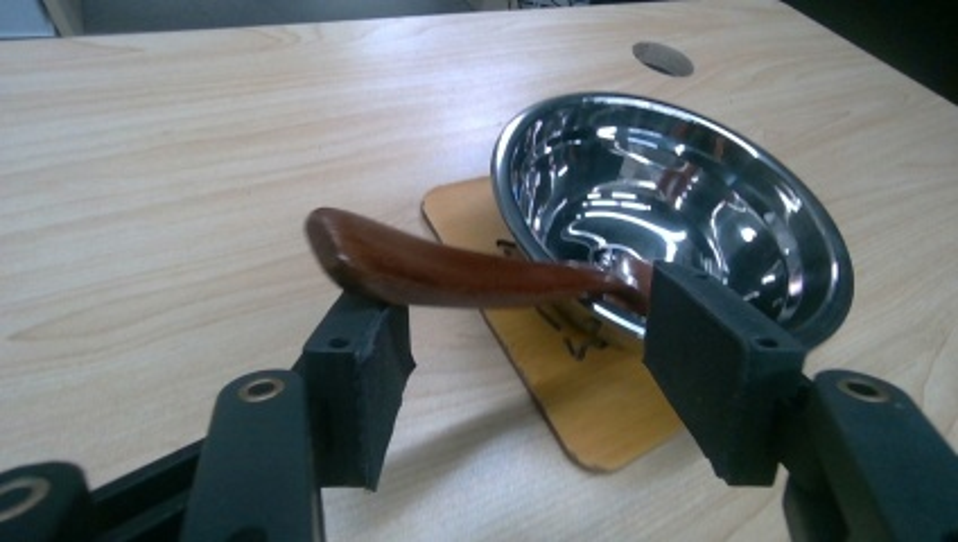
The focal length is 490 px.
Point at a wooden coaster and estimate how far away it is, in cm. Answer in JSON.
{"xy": [606, 412], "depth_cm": 17.3}
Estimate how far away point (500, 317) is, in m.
0.19
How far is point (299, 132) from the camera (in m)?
0.24
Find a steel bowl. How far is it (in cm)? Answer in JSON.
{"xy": [629, 179], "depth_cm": 22.7}
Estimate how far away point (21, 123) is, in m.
0.21
